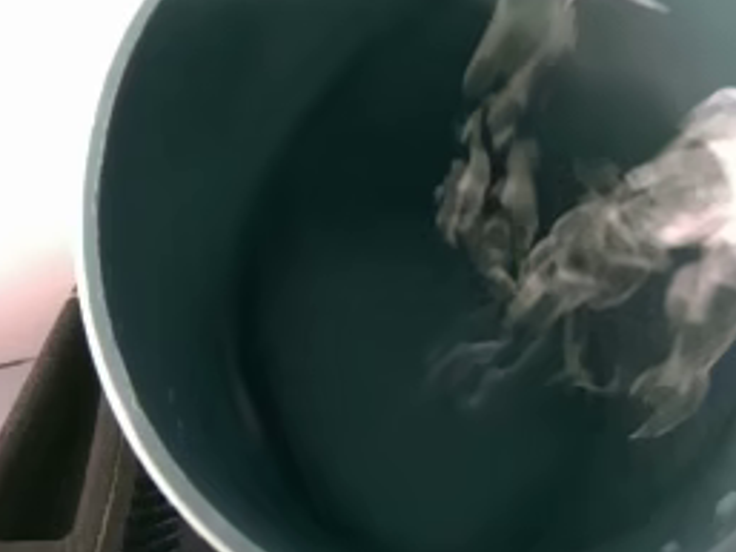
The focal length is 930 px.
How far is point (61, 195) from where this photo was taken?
0.472 m

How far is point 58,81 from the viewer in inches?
16.12

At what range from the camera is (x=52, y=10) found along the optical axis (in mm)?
379

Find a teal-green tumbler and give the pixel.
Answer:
(319, 364)

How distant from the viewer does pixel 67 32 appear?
39.2 centimetres

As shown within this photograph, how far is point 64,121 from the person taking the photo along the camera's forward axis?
1.413 ft
